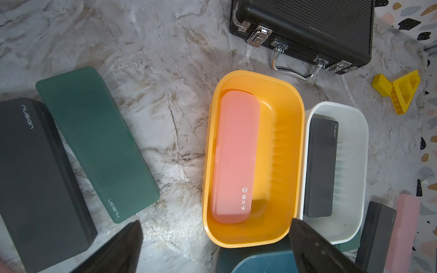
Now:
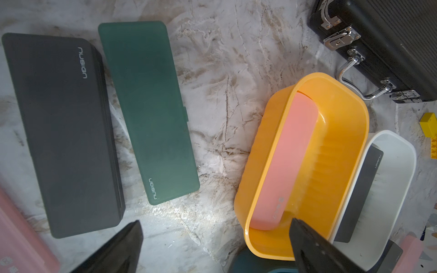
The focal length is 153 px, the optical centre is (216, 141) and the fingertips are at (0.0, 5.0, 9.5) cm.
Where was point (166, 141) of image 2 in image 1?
[118, 163]
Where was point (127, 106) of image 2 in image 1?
[76, 144]
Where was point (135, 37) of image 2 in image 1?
[70, 85]
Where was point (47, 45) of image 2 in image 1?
out of view
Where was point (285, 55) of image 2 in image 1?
[216, 62]
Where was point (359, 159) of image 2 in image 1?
[303, 135]
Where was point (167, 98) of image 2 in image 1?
[110, 127]
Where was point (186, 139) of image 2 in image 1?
[138, 158]
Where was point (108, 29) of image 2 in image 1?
[44, 84]
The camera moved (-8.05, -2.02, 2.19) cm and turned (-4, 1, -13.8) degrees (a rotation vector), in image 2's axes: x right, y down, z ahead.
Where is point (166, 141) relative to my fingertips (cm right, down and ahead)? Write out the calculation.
In image 1: (118, 163)
Lens distortion: small
Corrected for the turn = (118, 163) rotated by (4, -1, 13.8) degrees = (113, 128)
Disparity in x = 113 - 166 = -53 px
Pixels from centre = 113 - 216 = -103 px
Depth = (focal length × move right - pixels from centre × move ahead) / disparity = (153 × (-8.05) - (-103) × 2.19) / (-53) = (-1231.65 - (-225.57)) / (-53) = -1006.08 / (-53) = 19.0 cm
Right of the camera = (x - centre x) × depth / focal length = (166 - 216) × 19.0 / 153 = -6.2 cm
Down from the camera = (y - centre y) × depth / focal length = (141 - 141) × 19.0 / 153 = 0.0 cm
Offset = (right, down, depth) - fingertips = (-6.2, 0.0, 19.0) - (0.0, 5.0, 9.5) = (-6.2, -5.0, 9.5) cm
Between the fingers? no
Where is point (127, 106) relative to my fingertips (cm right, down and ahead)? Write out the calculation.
In image 1: (76, 144)
Lens distortion: small
Corrected for the turn = (76, 144) rotated by (4, -1, 13.8) degrees = (74, 99)
Disparity in x = 74 - 127 = -53 px
Pixels from centre = 74 - 216 = -142 px
Depth = (focal length × move right - pixels from centre × move ahead) / disparity = (153 × (-8.05) - (-142) × 2.19) / (-53) = (-1231.65 - (-310.98)) / (-53) = -920.67 / (-53) = 17.4 cm
Right of the camera ≈ -10.1 cm
Down from the camera ≈ -3.8 cm
Offset = (right, down, depth) - fingertips = (-10.1, -3.8, 17.4) - (0.0, 5.0, 9.5) = (-10.1, -8.8, 7.9) cm
Between the fingers? no
